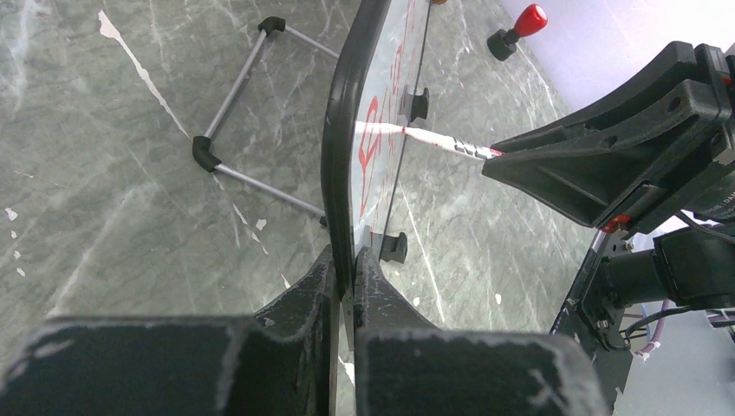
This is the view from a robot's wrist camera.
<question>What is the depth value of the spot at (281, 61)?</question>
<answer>The camera is 31.7 centimetres from the spot at (281, 61).</answer>
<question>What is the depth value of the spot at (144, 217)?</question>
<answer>The camera is 21.9 centimetres from the spot at (144, 217).</answer>
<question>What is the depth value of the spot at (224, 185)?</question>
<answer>The camera is 25.3 centimetres from the spot at (224, 185).</answer>
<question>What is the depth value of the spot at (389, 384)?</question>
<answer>The camera is 3.2 centimetres from the spot at (389, 384).</answer>
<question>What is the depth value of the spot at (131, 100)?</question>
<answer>The camera is 23.7 centimetres from the spot at (131, 100).</answer>
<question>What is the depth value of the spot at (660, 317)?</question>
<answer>The camera is 44.6 centimetres from the spot at (660, 317).</answer>
